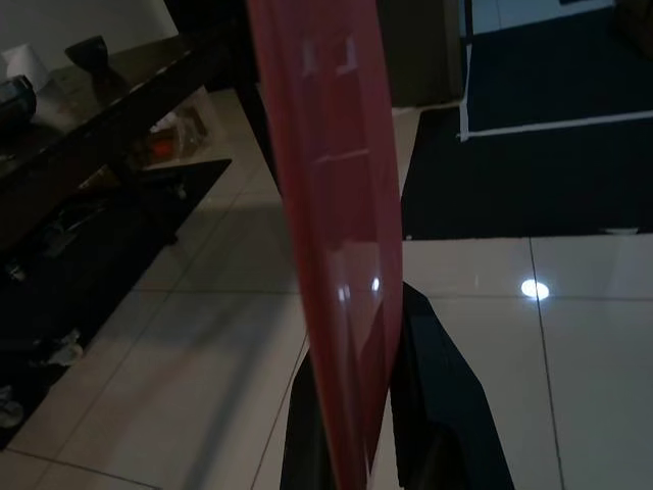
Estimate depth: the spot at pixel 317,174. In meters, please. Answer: Approximately 0.064 m.
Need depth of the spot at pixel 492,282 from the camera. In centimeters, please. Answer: Its depth is about 101.3 cm.
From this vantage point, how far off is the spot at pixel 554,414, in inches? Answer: I'd say 30.1 in.
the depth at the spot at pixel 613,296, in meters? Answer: About 0.894 m.
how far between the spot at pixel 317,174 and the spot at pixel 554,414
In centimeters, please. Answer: Roughly 88.0 cm.
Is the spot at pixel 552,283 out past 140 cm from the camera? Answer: No
